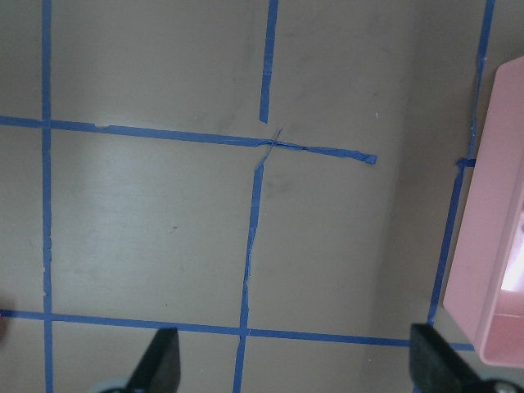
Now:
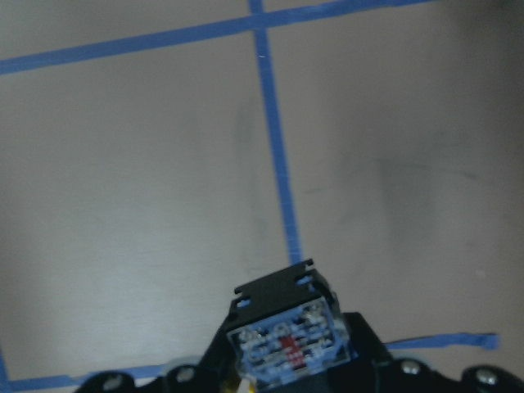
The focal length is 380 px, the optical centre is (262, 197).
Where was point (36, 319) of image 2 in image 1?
[82, 78]
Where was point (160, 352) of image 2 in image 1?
[163, 121]
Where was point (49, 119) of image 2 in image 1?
out of view
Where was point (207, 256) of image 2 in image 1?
[210, 62]
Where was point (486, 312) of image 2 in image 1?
[372, 141]
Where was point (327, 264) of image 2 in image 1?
[285, 86]
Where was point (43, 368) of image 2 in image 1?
[79, 114]
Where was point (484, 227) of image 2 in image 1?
[383, 85]
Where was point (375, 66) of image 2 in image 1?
out of view
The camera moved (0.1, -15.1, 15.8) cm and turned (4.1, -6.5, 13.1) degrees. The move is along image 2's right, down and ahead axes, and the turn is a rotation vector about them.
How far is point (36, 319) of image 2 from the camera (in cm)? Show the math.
Match in image 1: (82, 78)
Lens distortion: small
Corrected for the turn = (82, 78) rotated by (-4.1, 6.5, -13.1) degrees = (117, 148)
Disparity in y = 148 − 319 = -171 px
Pixels from centre = 148 − 197 = -49 px
Depth = (focal length × move down − pixels from centre × move ahead) / disparity = (380 × (-15.1) − (-49) × 15.8) / (-171) = (-5738 − (-774.2)) / (-171) = -4963.8 / (-171) = 29.0 cm
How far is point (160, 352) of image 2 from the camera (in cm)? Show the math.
Match in image 1: (163, 121)
Lens distortion: small
Corrected for the turn = (163, 121) rotated by (-4.1, 6.5, -13.1) degrees = (197, 169)
Disparity in y = 169 − 352 = -183 px
Pixels from centre = 169 − 197 = -28 px
Depth = (focal length × move down − pixels from centre × move ahead) / disparity = (380 × (-15.1) − (-28) × 15.8) / (-183) = (-5738 − (-442.4)) / (-183) = -5295.6 / (-183) = 28.9 cm
